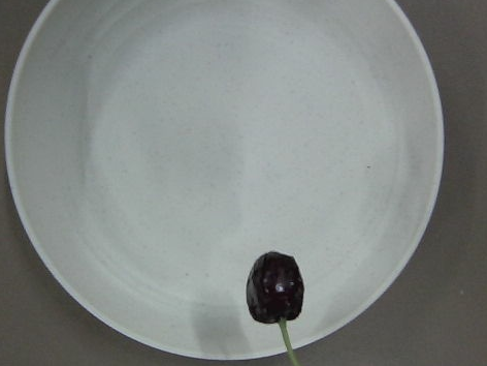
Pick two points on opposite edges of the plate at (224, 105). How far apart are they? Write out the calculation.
Real size ≈ 19.7 cm
Opposite edges: (6, 153), (442, 153)
Size in the image = 442 - 6 = 436 px
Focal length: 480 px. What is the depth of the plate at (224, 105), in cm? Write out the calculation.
Distance from the camera = focal length × real size / size in the image = 480 × 19.7 / 436 = 21.7 cm
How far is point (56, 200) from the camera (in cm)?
22.7
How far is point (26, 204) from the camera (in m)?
0.216
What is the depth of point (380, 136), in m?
0.238
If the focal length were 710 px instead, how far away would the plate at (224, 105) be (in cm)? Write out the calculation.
Distance from the camera = focal length × real size / size in the image = 710 × 19.7 / 436 = 32.1 cm
